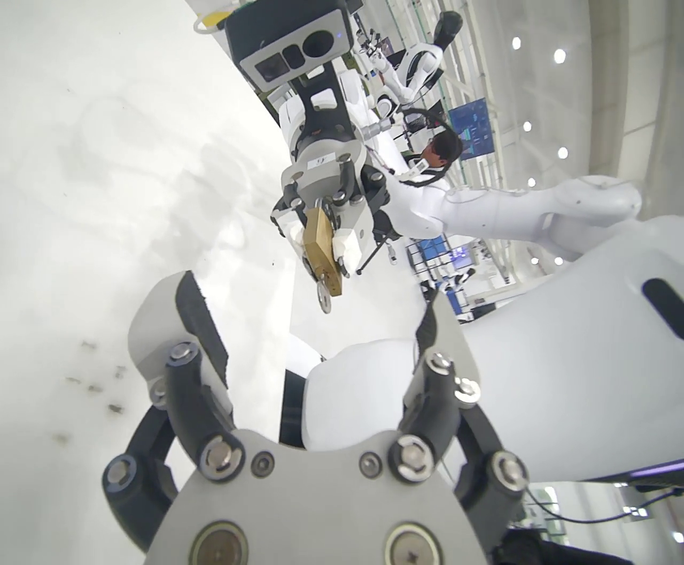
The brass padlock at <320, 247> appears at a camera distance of 13.3 centimetres.
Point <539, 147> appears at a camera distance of 465.6 centimetres.
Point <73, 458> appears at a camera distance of 13.5 centimetres.
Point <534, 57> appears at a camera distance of 374.5 centimetres.
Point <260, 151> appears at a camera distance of 46.0 centimetres.
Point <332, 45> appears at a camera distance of 14.0 centimetres.
